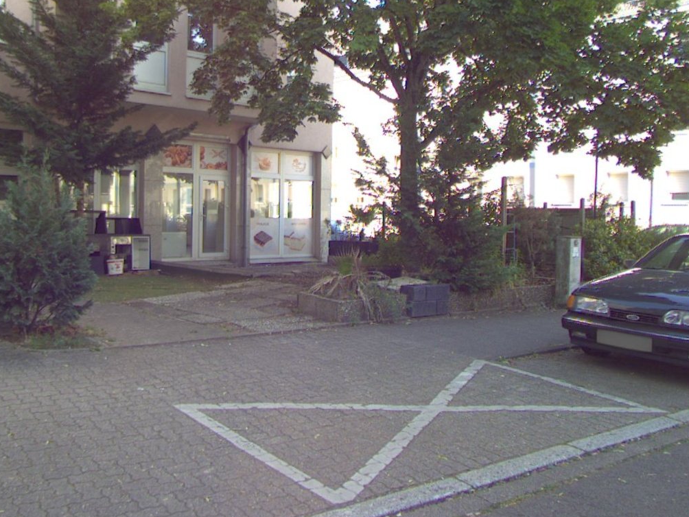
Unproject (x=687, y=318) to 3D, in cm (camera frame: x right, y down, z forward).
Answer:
(317, 52, 713)

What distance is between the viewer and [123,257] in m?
14.2

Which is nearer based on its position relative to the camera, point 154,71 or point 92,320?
point 92,320

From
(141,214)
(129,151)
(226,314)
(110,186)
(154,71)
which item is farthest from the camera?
(110,186)

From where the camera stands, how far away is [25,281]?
675cm

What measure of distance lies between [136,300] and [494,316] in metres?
5.13

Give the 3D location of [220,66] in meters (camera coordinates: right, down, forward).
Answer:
(-1.86, -2.80, 10.03)

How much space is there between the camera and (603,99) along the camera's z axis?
13.8 meters

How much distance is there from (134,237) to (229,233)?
3.25 meters

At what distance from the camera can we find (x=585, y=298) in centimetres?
791

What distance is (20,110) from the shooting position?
11.1m

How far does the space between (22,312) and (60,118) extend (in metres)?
8.14

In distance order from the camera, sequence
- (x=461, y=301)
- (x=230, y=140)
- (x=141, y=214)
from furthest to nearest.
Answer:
(x=230, y=140) > (x=141, y=214) > (x=461, y=301)

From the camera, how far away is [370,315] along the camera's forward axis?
912cm

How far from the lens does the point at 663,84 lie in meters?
11.8

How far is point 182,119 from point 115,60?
4455mm

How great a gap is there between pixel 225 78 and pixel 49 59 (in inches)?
146

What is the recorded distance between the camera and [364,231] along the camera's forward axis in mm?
18883

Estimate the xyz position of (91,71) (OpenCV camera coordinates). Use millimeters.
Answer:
(-4459, -3184, 11383)

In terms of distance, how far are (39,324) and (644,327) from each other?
6.20 m

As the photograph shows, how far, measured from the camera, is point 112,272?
547 inches

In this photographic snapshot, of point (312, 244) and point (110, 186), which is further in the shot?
point (110, 186)

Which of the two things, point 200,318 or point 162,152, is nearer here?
point 200,318
